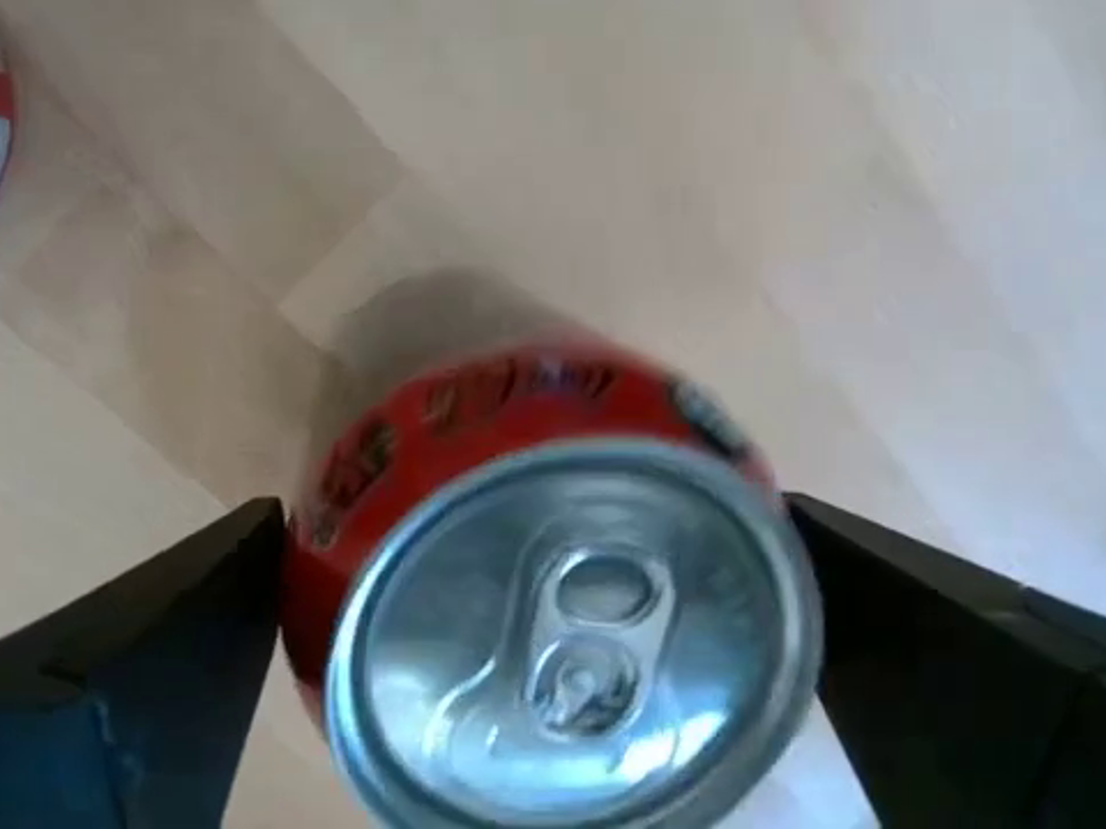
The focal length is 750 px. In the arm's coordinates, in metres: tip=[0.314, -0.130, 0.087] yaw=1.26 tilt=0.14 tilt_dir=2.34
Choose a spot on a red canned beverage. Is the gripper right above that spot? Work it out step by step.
Red canned beverage: pixel (554, 622)
Going straight down, the gripper lands at: (532, 544)
Gap right in the image ≈ -0.001 m
Gap up in the image ≈ 0.000 m
Image right, in the arm's axes = (cos(yaw), sin(yaw)) = (cos(1.26), sin(1.26)) = (0.306, 0.952)
Image up, in the arm's axes = (-sin(yaw), cos(yaw)) = (-0.952, 0.306)
Move = gap right × image right + gap up × image up = -0.001 × (0.306, 0.952) + 0.000 × (-0.952, 0.306) = (0.000, -0.001) m
Goal = tip + move = (0.314, -0.130) + (0.000, -0.001) = (0.314, -0.131) m
Length of the move = √(0.000² + (-0.001)²) = 0.001 m
Lined up (within 0.02 m)? 0.001 < 0.02, so yes
